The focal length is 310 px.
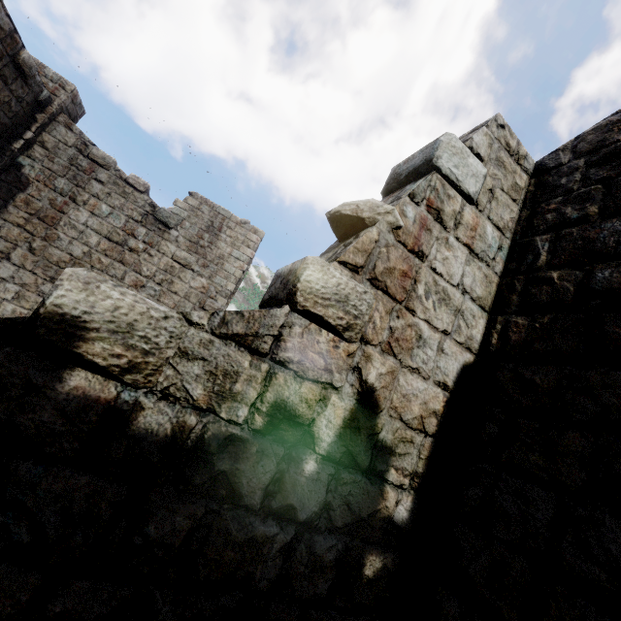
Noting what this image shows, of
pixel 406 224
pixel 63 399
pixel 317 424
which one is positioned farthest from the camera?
pixel 406 224

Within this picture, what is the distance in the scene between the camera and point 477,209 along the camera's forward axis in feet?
10.9

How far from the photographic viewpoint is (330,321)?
2.36 meters

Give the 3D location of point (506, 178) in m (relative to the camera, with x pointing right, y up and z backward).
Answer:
(2.26, 1.53, -3.58)

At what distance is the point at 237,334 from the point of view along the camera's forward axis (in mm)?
2076

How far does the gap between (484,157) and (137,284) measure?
996 centimetres

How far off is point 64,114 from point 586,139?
12848 mm

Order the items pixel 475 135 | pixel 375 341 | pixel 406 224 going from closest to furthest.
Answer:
pixel 375 341
pixel 406 224
pixel 475 135

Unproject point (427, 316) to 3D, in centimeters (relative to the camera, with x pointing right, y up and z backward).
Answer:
(109, -6, -288)

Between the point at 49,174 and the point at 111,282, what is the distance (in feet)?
35.0

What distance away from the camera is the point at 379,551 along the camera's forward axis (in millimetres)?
2498

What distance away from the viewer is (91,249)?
9492mm

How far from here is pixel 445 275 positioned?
3027 mm

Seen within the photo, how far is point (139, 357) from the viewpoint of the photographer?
177cm

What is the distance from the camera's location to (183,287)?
10.6 m

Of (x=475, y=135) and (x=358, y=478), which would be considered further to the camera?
(x=475, y=135)

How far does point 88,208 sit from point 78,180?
2.83 ft

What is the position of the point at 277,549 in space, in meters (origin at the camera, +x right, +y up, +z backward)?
(-0.23, -1.63, -2.12)

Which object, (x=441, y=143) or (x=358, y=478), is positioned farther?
(x=441, y=143)

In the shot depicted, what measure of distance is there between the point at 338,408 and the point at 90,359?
1651mm

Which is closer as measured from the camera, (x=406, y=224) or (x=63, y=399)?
(x=63, y=399)

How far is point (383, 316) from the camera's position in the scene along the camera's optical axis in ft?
8.70

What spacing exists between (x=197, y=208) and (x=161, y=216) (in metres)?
5.91
